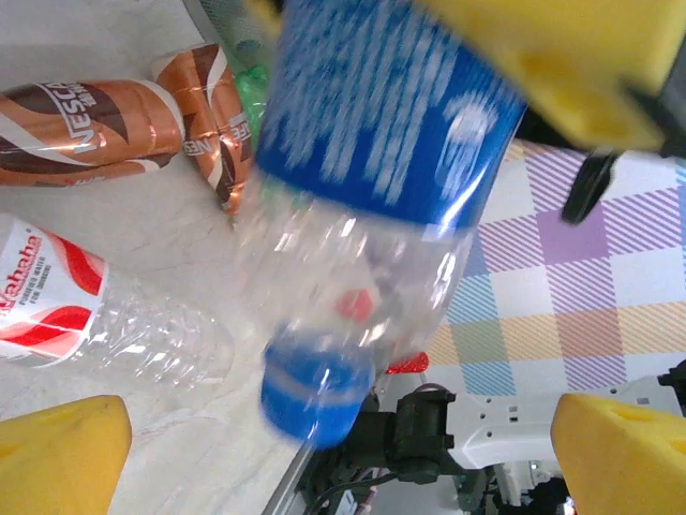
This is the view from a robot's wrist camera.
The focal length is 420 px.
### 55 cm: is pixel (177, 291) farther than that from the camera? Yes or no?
no

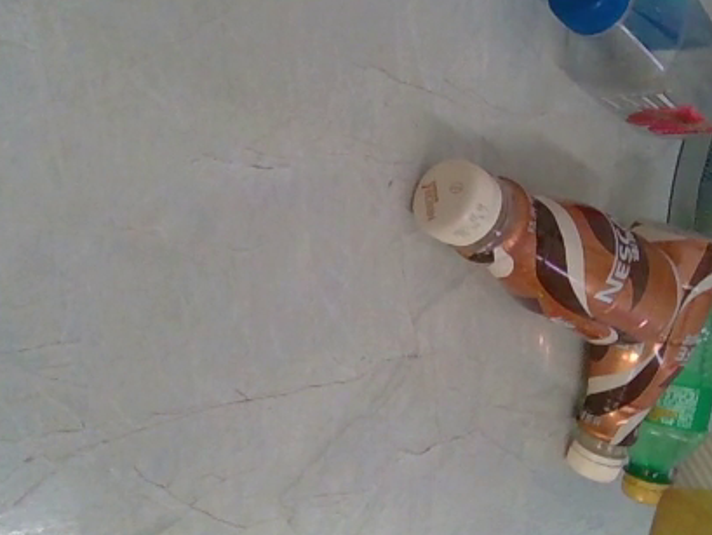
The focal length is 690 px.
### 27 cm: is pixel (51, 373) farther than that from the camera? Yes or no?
no

